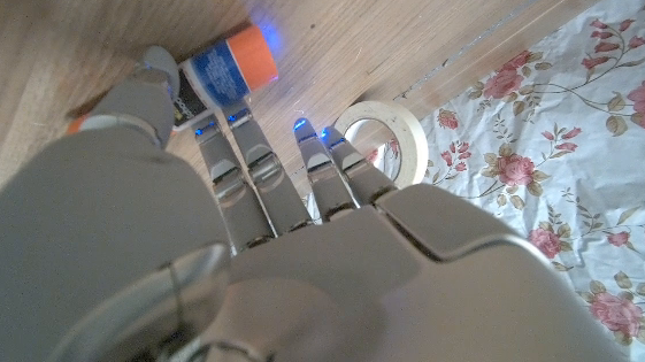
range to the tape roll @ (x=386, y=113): 26.8 centimeters
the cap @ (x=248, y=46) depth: 11.8 centimeters
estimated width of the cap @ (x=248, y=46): 1.6 centimeters
